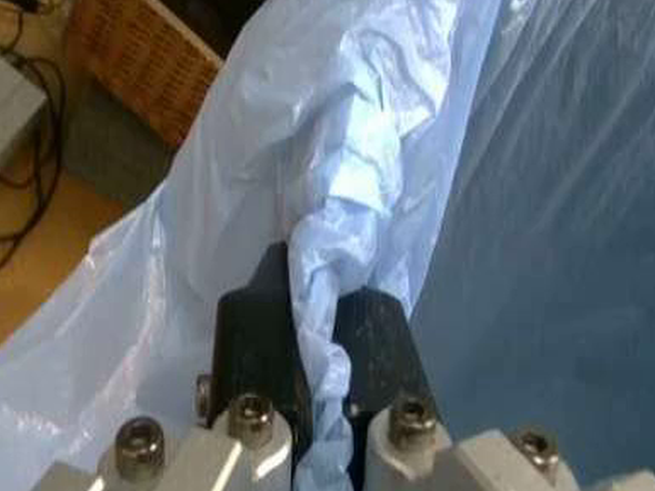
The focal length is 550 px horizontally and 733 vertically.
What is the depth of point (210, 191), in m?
0.125
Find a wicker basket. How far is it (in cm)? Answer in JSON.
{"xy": [135, 46], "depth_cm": 90.2}
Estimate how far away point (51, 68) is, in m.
1.072
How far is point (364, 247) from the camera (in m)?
0.103
